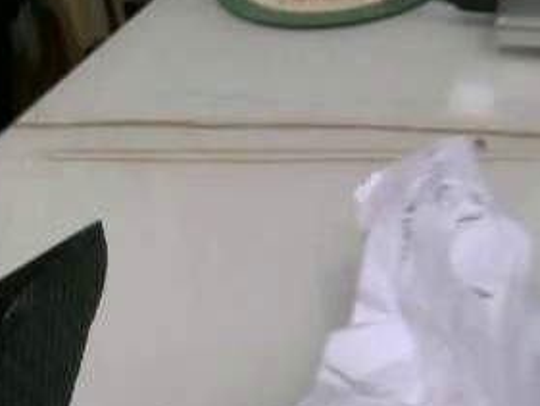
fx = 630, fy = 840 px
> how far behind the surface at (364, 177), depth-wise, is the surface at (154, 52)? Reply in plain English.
My estimate is 16.1 cm.
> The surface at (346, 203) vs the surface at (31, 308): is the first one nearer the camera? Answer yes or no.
no
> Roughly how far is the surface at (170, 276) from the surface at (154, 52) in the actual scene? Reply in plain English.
I get 22.8 cm.
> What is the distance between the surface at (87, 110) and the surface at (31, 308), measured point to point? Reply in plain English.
My estimate is 36.6 cm.
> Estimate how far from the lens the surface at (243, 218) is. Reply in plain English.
I'd say 32.6 cm.
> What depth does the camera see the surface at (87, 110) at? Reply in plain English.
It's roughly 44.4 cm from the lens.
